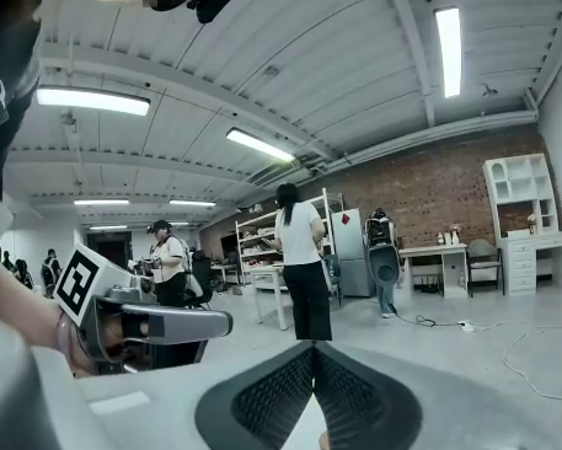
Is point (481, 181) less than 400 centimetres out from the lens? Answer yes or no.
yes
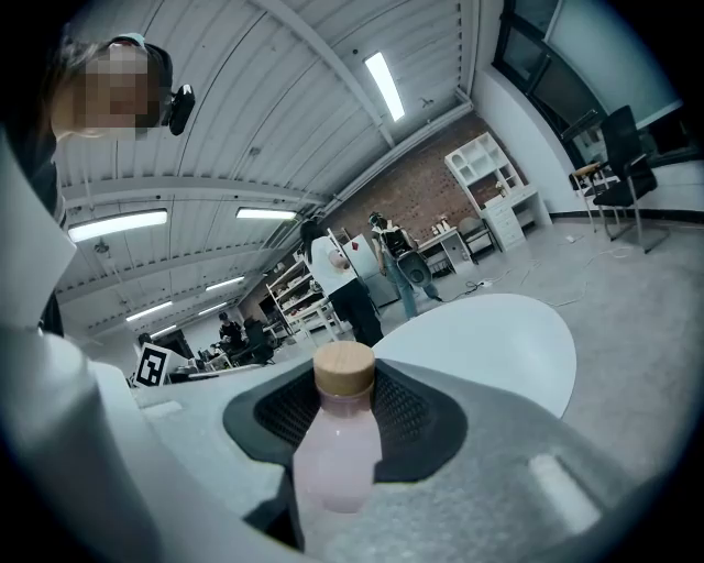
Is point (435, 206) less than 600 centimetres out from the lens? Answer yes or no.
yes
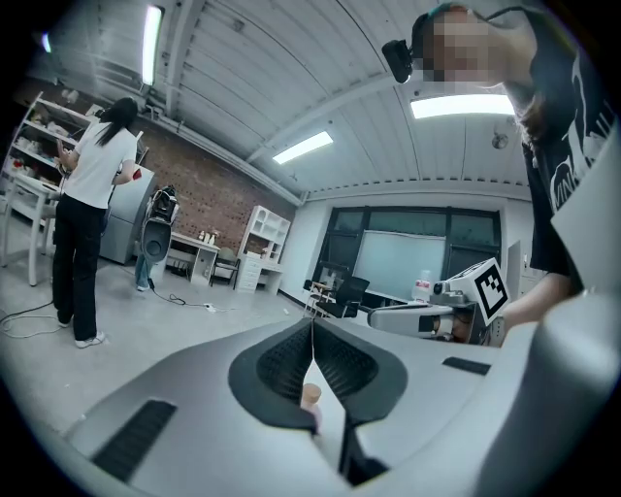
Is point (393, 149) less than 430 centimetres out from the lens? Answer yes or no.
yes
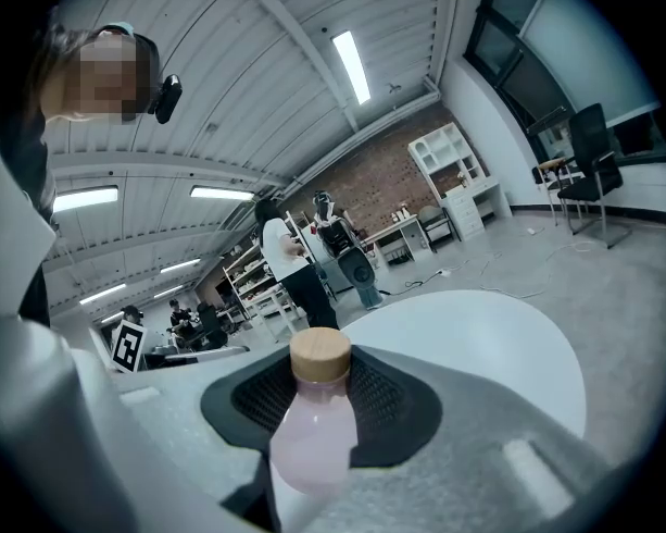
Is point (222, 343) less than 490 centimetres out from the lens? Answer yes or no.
yes
